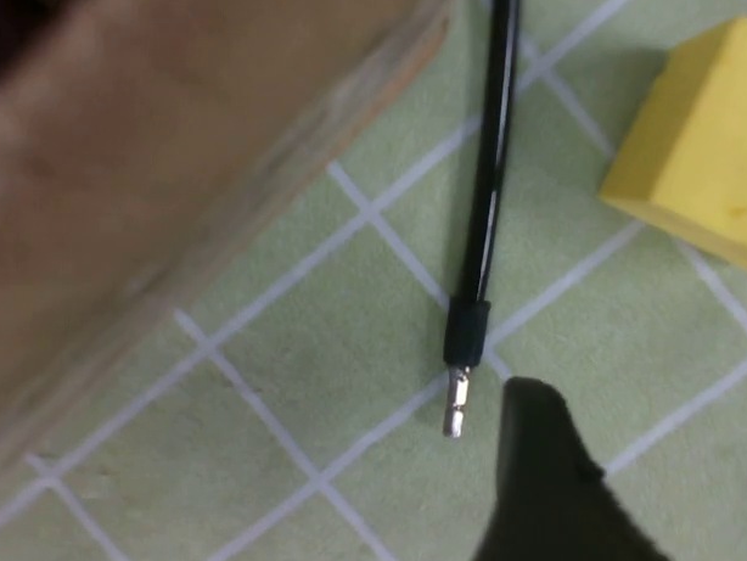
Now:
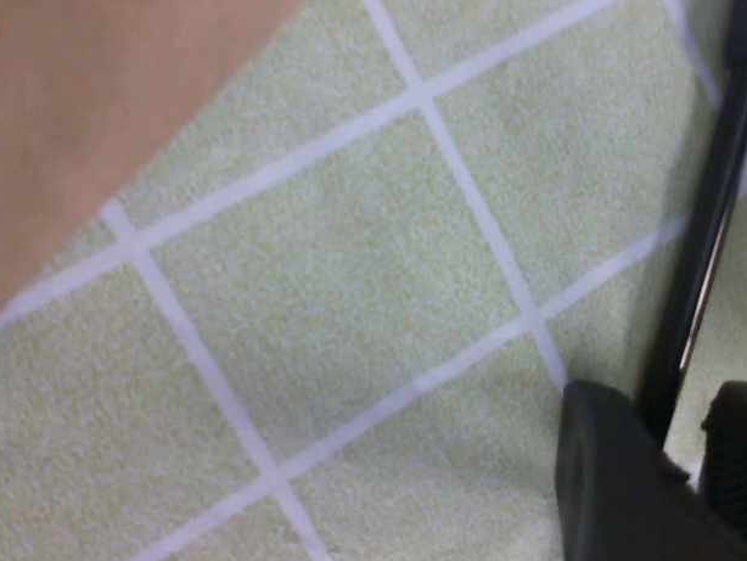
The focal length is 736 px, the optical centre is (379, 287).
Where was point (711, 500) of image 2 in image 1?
on the gripper
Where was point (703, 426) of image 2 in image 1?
on the gripper
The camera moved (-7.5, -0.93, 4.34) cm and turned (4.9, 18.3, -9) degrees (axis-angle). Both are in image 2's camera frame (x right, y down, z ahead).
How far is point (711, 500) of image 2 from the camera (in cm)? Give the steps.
In image 1: it moves with the camera, so can't triangulate
Depth by eye ≈ 11.2 cm
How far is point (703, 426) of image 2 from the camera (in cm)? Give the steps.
In image 1: it moves with the camera, so can't triangulate
Depth by eye ≈ 12.2 cm
